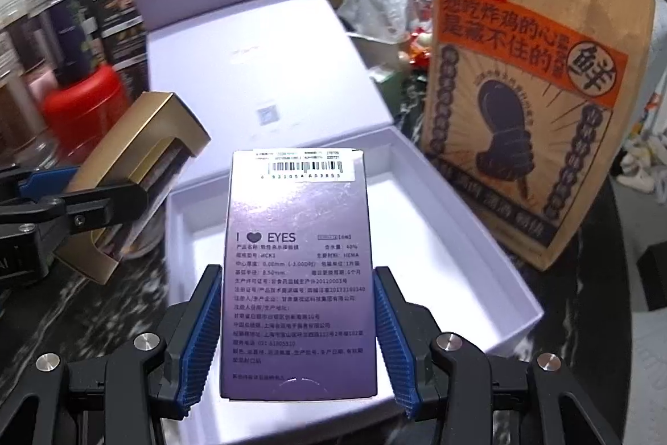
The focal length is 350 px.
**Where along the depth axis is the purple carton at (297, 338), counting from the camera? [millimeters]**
The camera is 101 mm from the purple carton at (297, 338).

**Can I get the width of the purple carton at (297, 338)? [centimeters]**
I'd say 4.9 cm.

